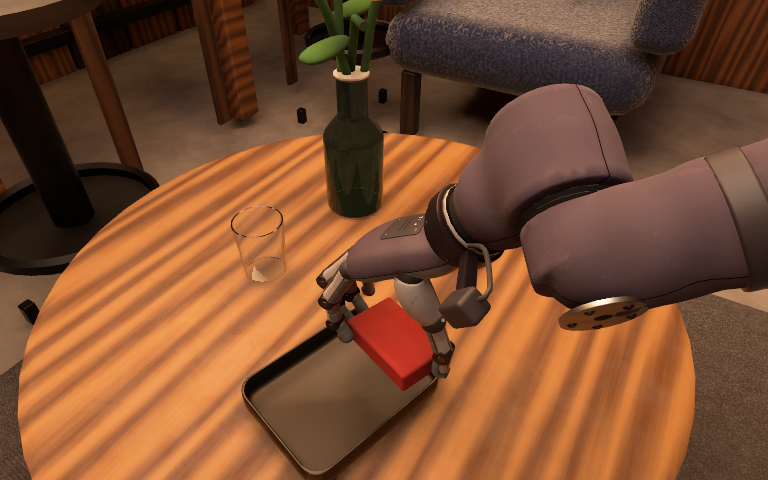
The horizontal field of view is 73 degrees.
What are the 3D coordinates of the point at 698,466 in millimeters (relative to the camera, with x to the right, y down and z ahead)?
(622, 448, 1026)

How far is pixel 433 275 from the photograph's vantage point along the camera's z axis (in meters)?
0.393

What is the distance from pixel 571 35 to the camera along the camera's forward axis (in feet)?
5.113

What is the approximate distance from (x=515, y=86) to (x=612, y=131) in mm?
1448

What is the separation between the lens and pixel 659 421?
550 mm

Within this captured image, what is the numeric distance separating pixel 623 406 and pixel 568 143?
1.309 ft

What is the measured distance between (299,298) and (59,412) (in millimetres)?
289

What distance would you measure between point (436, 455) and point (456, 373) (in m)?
0.103

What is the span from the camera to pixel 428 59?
1.737m

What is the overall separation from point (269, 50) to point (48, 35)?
0.993m

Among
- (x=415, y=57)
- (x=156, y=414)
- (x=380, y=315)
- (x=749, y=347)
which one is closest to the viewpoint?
(x=380, y=315)

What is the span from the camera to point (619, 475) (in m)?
0.505

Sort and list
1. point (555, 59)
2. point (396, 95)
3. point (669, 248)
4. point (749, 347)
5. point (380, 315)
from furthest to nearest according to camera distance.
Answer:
point (396, 95) → point (555, 59) → point (749, 347) → point (380, 315) → point (669, 248)

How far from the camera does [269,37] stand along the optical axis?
2901mm

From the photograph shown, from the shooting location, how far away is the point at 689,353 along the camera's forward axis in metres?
0.624

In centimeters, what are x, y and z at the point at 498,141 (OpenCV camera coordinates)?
(6.9, -6.0, 31.3)

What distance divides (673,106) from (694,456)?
67.94 inches

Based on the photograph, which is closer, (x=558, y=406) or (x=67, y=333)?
(x=558, y=406)

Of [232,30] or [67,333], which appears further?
[232,30]

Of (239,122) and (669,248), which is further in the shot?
(239,122)

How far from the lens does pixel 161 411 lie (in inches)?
21.83

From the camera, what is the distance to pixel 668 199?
24.8 centimetres

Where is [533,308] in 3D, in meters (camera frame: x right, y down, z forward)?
(0.194, 0.089, 0.673)
